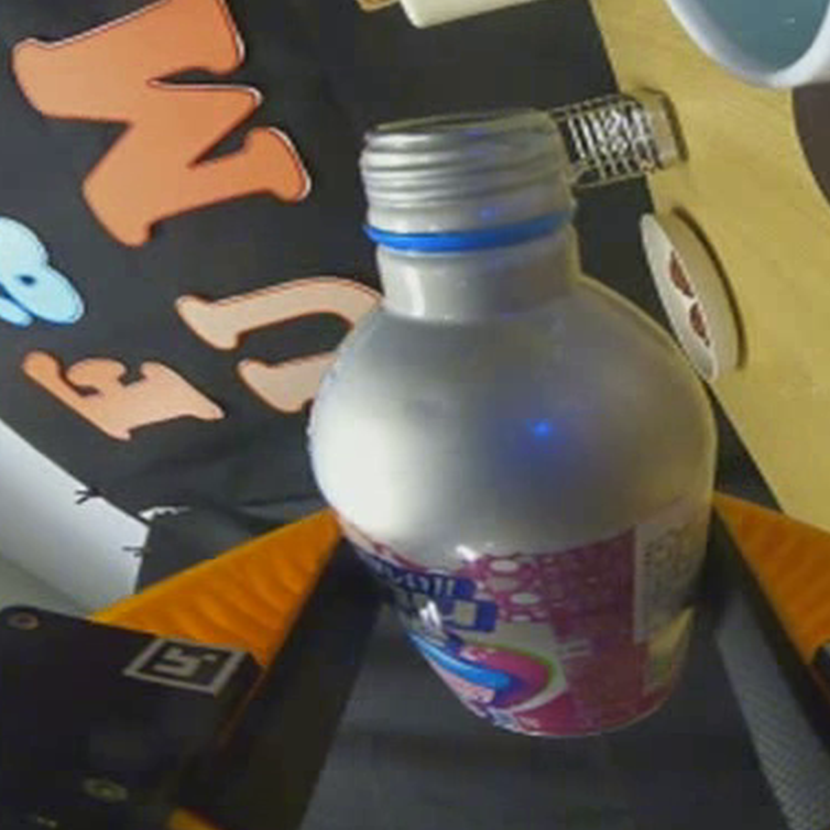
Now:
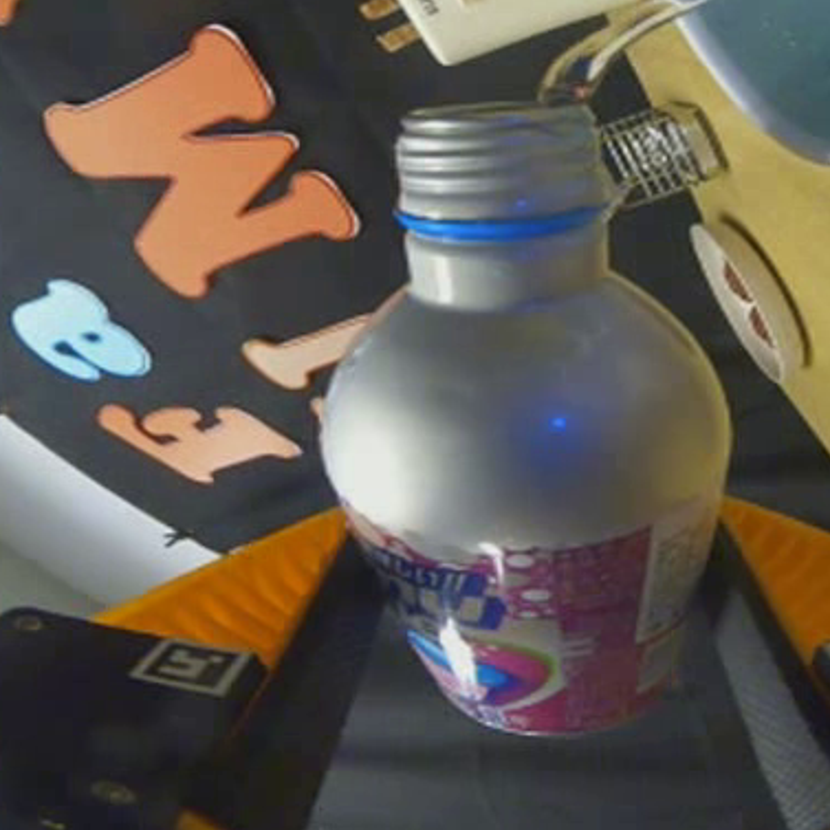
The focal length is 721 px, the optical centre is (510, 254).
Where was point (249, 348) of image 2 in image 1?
[183, 304]
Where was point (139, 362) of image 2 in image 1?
[71, 309]
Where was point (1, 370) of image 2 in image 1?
out of view
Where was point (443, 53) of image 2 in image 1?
[417, 15]
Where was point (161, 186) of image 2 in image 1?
[118, 130]
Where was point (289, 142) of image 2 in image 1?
[252, 96]
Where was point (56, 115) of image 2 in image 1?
[25, 52]
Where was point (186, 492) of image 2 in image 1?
[102, 448]
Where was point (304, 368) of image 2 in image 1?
[236, 329]
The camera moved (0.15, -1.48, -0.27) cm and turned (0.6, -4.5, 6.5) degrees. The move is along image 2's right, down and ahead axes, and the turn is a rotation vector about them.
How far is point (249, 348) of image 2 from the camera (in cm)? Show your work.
In image 1: (183, 304)
Lens distortion: too large to triangulate
Depth by eye ≈ 96.3 cm
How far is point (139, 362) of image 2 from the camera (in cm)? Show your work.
In image 1: (71, 309)
Lens distortion: too large to triangulate
Depth by eye ≈ 95.8 cm
